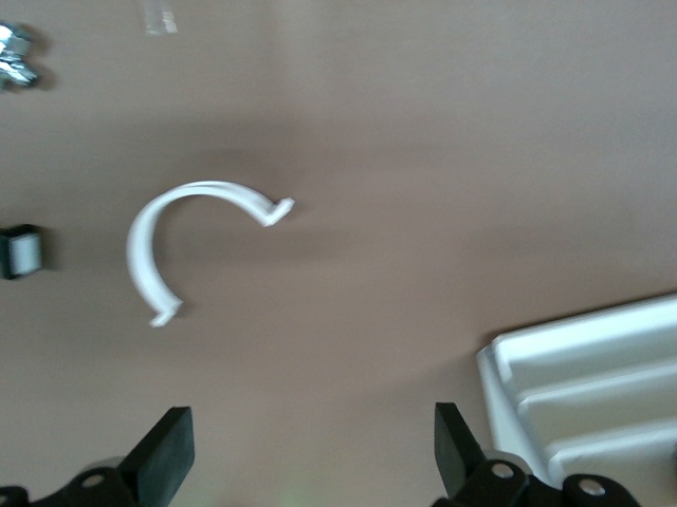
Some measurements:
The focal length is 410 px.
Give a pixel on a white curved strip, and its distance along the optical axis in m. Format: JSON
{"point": [142, 242], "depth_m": 0.416}
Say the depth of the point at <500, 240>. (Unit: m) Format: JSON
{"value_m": 0.428}
